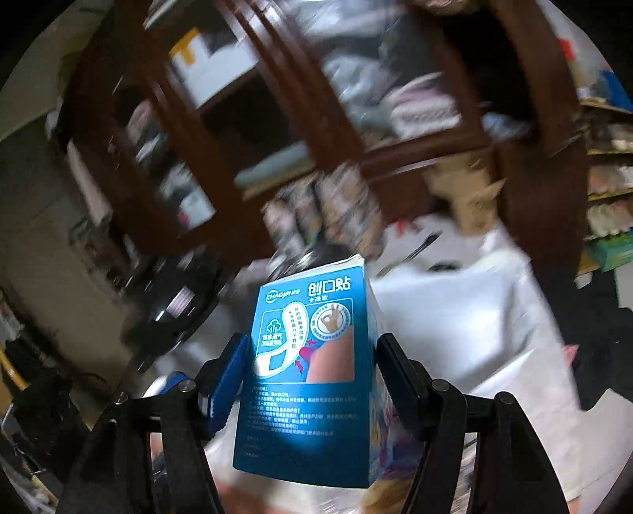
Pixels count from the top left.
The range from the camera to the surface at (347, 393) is 8.3 cm.
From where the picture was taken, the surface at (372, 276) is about 51.2 cm away.
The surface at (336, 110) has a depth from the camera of 48.2 cm.
